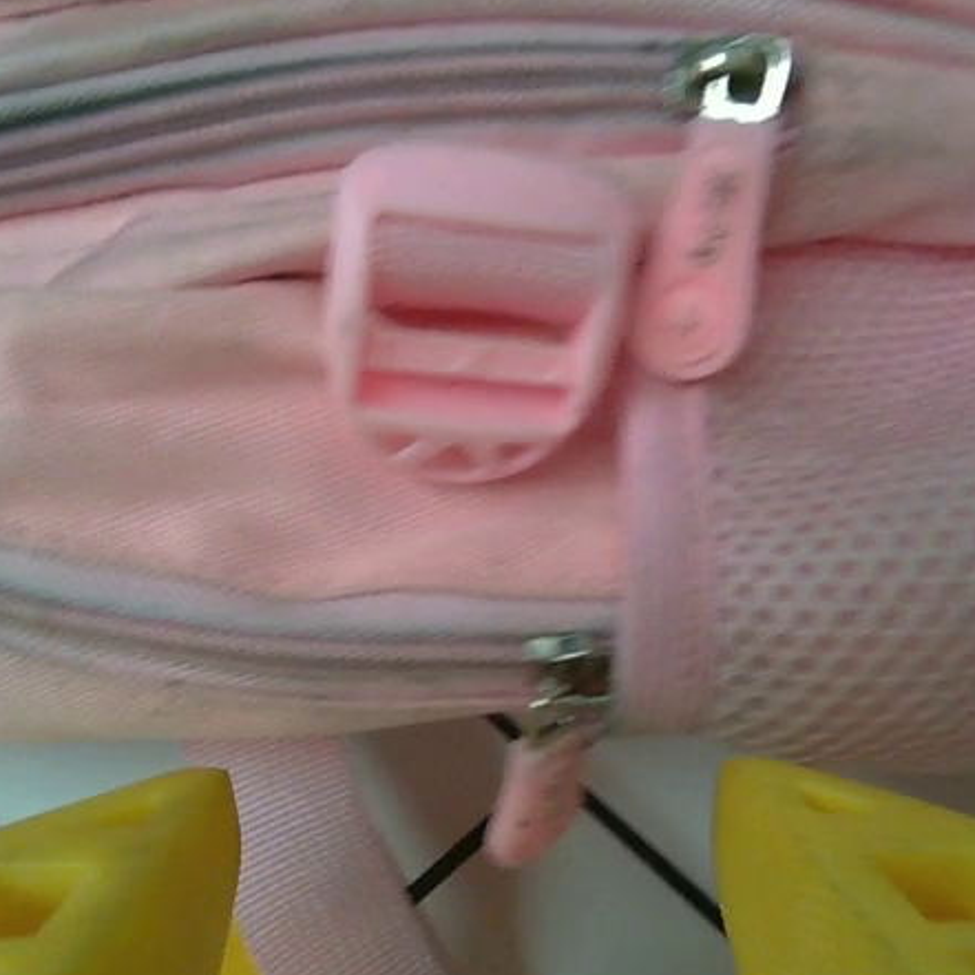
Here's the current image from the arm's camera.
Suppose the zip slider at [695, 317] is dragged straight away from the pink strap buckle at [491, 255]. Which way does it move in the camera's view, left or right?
Right
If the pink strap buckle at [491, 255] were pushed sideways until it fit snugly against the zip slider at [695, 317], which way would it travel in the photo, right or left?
Right
